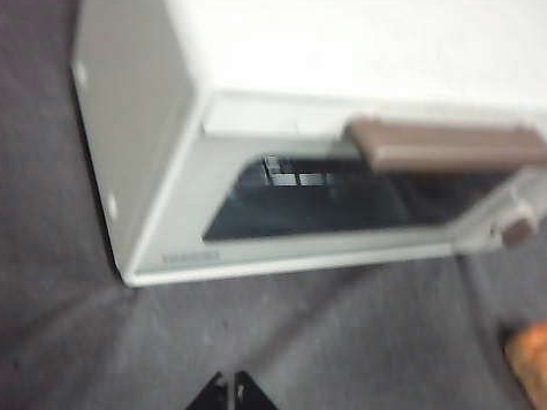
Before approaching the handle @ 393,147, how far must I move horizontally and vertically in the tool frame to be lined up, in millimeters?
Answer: 74 to the right, 36 up
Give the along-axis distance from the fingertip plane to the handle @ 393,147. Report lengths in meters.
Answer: 0.142
